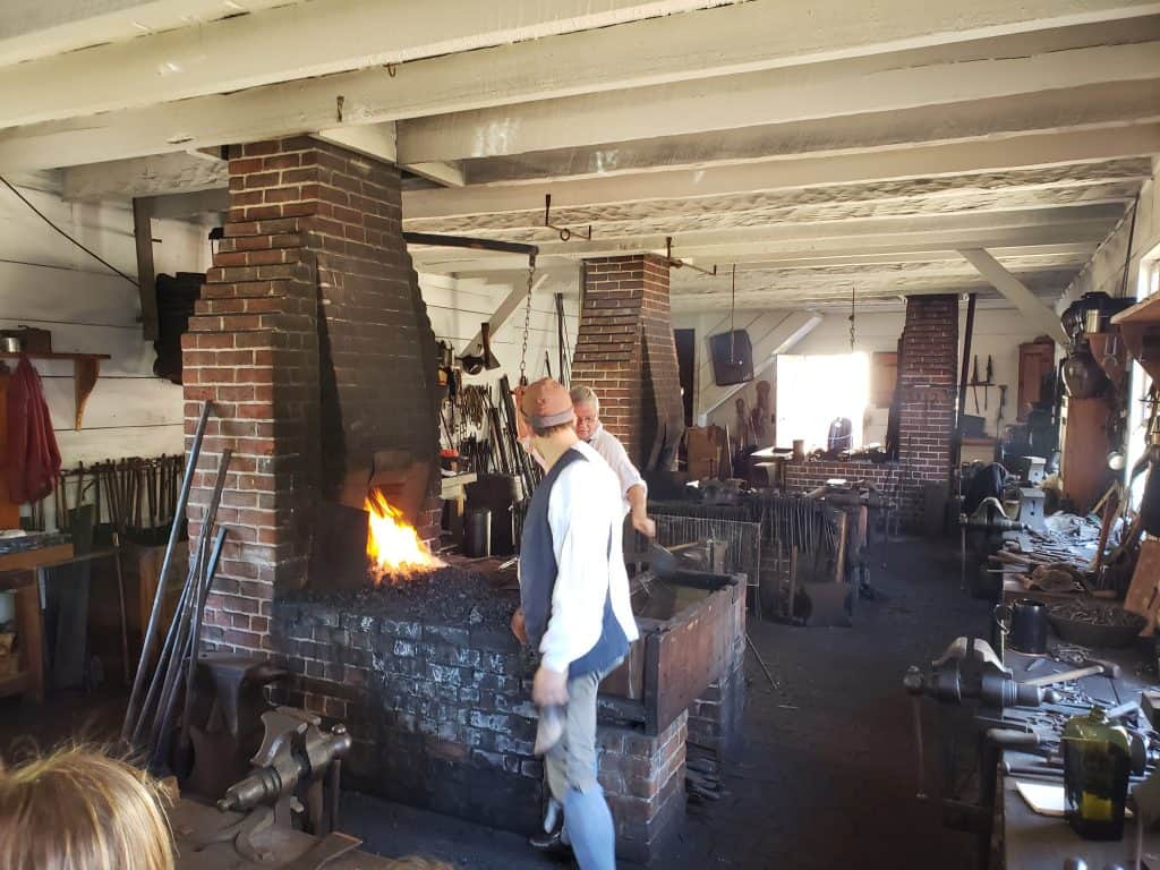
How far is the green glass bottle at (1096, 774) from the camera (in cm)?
227.3
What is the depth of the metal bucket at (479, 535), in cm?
589.5
